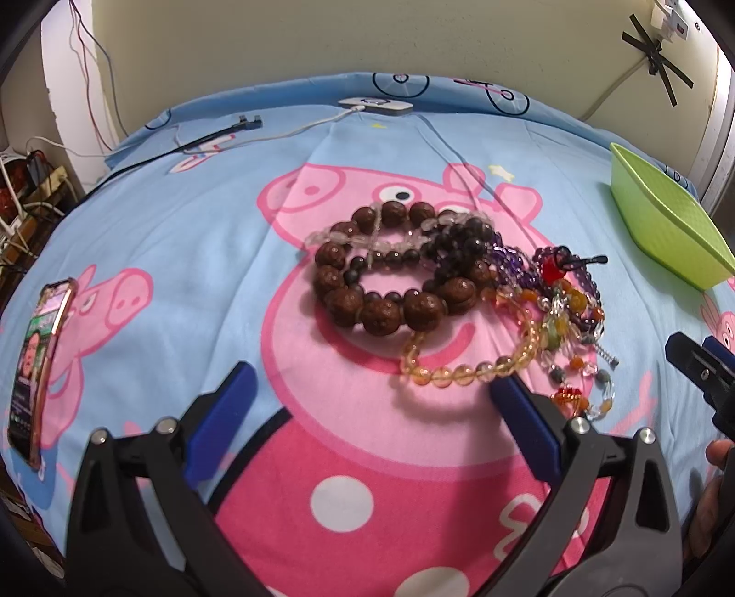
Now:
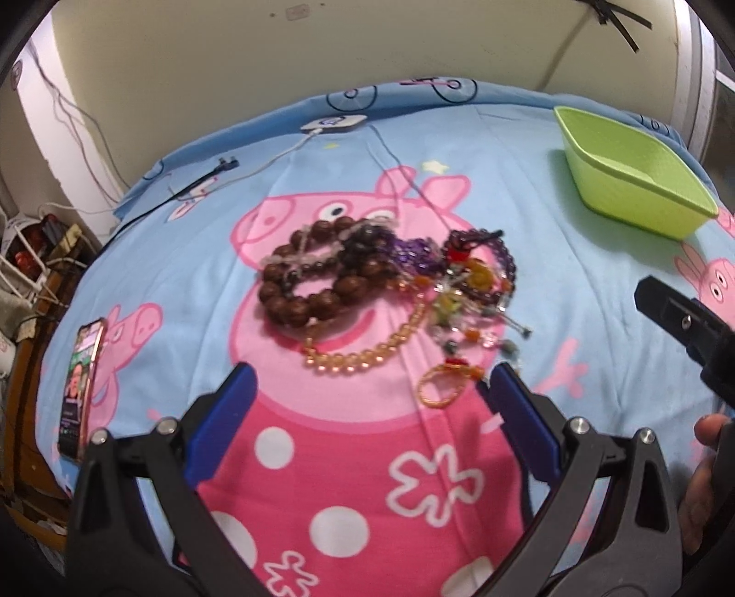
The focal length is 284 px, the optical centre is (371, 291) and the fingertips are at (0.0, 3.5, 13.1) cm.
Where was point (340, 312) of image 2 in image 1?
[441, 321]
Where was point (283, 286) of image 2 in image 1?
[347, 275]
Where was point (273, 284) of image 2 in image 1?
[335, 270]
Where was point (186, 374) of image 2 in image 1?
[188, 380]
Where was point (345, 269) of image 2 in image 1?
[449, 268]
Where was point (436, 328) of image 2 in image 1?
[545, 352]
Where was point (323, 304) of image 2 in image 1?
[427, 309]
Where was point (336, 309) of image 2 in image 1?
[440, 317]
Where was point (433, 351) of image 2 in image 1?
[539, 377]
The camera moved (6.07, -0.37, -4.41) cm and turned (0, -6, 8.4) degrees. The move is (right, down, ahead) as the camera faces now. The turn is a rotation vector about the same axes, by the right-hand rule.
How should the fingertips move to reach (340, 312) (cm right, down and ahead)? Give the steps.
In image 1: (441, 321)
Lens distortion: small
With the camera's turn undone = (441, 321) rotated by (0, 6, -8.4) degrees = (477, 309)
Disparity in x = 477 − 340 = 137 px
Pixels from centre = 477 − 371 = 106 px
Depth = (focal length × move right − pixels from centre × move ahead) ÷ disparity = (284 × 6.07 − 106 × (-4.41)) ÷ 137 = (1723.88 − (-467.46)) ÷ 137 = 2191.34 ÷ 137 = 16.0 cm
Right of the camera = (x − centre x) × depth ÷ focal length = (340 − 371) × 16.0 ÷ 284 = -1.7 cm
Down from the camera = (y − centre y) × depth ÷ focal length = (312 − 291) × 16.0 ÷ 284 = 1.2 cm
Offset = (right, down, depth) − fingertips = (-1.7, 1.2, 16.0) − (0.0, 3.5, 13.1) = (-1.7, -2.3, 2.9) cm
Is that point where the fingertips would close? no
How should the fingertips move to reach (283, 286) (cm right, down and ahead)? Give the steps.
In image 1: (347, 275)
Lens distortion: small
With the camera's turn undone = (347, 275) rotated by (0, 6, -8.4) degrees = (375, 277)
Disparity in x = 375 − 283 = 92 px
Pixels from centre = 375 − 371 = 4 px
Depth = (focal length × move right − pixels from centre × move ahead) ÷ disparity = (284 × 6.07 − 4 × (-4.41)) ÷ 92 = (1723.88 − (-17.64)) ÷ 92 = 1741.52 ÷ 92 = 18.9 cm
Right of the camera = (x − centre x) × depth ÷ focal length = (283 − 371) × 18.9 ÷ 284 = -5.9 cm
Down from the camera = (y − centre y) × depth ÷ focal length = (286 − 291) × 18.9 ÷ 284 = -0.3 cm
Offset = (right, down, depth) − fingertips = (-5.9, -0.3, 18.9) − (0.0, 3.5, 13.1) = (-5.9, -3.8, 5.8) cm
Is that point where the fingertips would close? no
